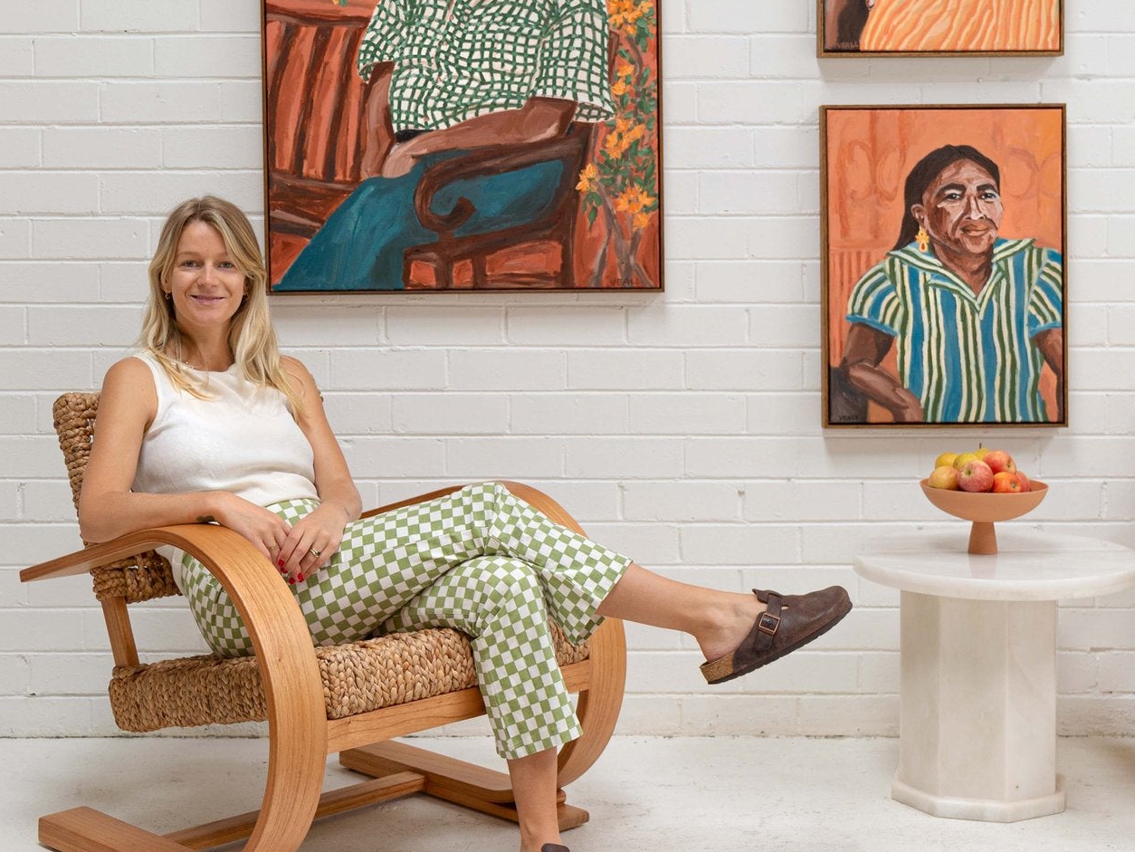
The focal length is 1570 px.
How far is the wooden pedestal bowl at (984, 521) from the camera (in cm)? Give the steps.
Edge pixels: (919, 485), (1047, 486)
Real size ≈ 24.0 cm
Size in pixels = √((1047 - 919)² + (486 - 485)²) = 128 px
Depth = focal length × real size / size in pixels = 1570 × 24.0 / 128 = 294.4 cm
